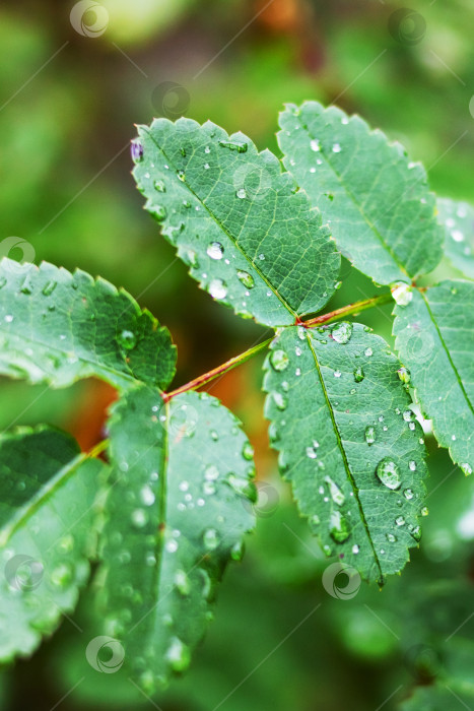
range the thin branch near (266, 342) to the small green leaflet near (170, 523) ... 22 millimeters
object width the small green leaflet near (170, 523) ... 13 millimeters
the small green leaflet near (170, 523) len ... 27 millimeters
